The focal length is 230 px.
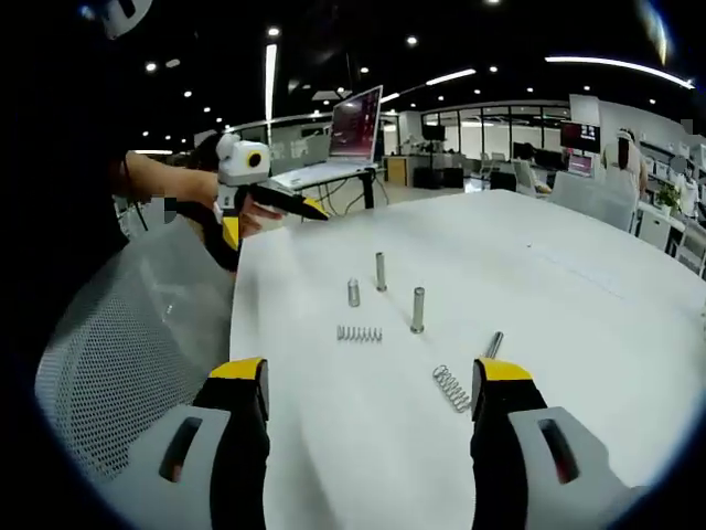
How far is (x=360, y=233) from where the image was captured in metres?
0.58

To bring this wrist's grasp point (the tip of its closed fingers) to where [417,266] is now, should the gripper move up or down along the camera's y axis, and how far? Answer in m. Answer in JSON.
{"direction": "up", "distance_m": 0.054}

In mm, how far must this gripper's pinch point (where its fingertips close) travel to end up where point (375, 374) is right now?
103

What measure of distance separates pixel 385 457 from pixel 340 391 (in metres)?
0.08

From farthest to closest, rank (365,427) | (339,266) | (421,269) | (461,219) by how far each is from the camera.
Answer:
(461,219), (339,266), (421,269), (365,427)

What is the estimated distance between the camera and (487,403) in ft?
0.31

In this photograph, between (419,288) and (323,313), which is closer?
(419,288)

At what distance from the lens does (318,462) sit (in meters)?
0.13

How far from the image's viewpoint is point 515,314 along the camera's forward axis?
0.853 feet

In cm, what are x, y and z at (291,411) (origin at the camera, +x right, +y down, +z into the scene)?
(-6.4, 13.8, 17.8)

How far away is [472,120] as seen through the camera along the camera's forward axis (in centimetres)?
450.4

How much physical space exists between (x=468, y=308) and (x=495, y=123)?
5959mm

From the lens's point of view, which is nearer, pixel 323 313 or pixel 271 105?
pixel 323 313

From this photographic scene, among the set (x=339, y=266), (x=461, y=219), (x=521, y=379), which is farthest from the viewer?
(x=461, y=219)

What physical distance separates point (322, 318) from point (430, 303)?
0.485 ft

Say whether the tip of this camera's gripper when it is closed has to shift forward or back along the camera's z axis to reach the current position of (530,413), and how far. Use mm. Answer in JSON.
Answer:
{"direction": "back", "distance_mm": 56}

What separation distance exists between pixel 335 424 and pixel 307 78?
5306mm

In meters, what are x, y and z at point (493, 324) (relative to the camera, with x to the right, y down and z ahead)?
(0.165, 0.077, 0.253)

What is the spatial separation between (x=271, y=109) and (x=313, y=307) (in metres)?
5.87

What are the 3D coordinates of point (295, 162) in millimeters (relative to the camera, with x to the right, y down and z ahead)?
(-1594, -2378, 5132)

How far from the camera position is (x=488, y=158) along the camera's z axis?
4.42 m

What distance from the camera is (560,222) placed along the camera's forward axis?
22.32 inches

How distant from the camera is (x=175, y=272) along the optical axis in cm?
26.3

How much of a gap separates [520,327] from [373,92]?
662mm

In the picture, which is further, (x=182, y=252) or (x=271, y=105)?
(x=271, y=105)

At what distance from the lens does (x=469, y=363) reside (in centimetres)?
20.8

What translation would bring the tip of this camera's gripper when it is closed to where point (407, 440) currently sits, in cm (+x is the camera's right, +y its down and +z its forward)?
(3.3, 8.2, 2.1)
